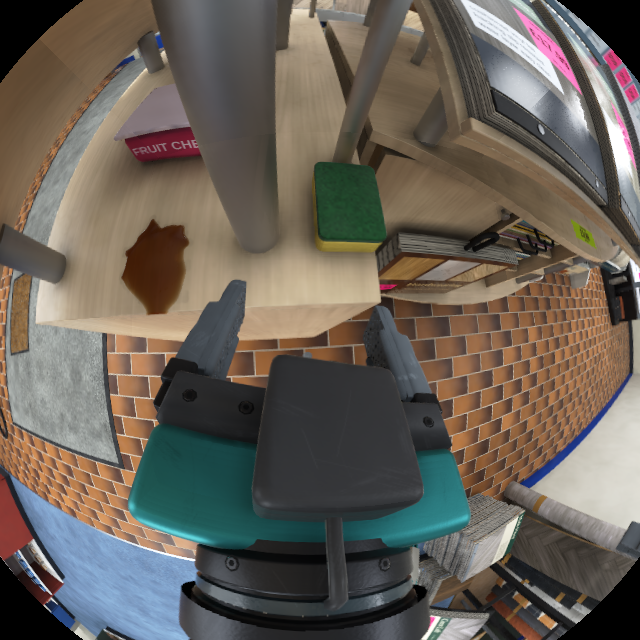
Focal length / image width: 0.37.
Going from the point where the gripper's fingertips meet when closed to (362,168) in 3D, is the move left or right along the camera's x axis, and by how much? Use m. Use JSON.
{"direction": "right", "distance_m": 0.053}

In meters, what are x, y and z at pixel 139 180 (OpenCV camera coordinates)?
(-0.240, -0.185, 0.217)

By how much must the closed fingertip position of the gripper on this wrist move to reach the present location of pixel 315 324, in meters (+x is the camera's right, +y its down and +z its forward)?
(0.000, 0.014, 0.260)

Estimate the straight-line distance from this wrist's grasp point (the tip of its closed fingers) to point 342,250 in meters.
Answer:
0.099

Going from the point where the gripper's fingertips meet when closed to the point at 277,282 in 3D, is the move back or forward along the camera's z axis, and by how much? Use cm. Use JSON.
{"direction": "forward", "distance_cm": 6.5}

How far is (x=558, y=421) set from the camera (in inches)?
44.04

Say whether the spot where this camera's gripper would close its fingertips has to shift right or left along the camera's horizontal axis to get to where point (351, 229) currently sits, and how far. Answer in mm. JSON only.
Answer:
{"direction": "right", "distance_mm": 36}

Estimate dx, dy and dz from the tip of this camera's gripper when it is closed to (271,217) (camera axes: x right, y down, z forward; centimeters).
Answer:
(-3.0, -7.3, 1.4)

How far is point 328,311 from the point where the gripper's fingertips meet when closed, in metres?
0.117

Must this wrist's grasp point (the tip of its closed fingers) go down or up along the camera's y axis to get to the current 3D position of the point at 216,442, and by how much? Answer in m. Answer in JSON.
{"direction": "down", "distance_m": 0.038}

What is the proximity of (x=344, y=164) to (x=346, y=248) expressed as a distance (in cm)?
9.4

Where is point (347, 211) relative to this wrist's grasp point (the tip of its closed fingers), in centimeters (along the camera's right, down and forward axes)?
(3.3, -9.4, 4.9)

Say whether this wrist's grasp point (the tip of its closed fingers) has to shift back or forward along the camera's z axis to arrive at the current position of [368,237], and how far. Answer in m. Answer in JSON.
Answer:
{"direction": "forward", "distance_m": 0.048}

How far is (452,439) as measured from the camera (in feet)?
3.248

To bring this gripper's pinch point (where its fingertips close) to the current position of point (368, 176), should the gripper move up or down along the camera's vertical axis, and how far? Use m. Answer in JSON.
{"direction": "up", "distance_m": 0.143}

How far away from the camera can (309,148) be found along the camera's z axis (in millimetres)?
248

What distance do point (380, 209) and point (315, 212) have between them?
63 mm

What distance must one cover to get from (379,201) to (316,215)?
0.065 metres

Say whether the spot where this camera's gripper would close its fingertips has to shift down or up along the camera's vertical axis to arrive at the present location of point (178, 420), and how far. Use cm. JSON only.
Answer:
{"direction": "down", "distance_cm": 3.4}

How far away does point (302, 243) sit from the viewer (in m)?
0.231
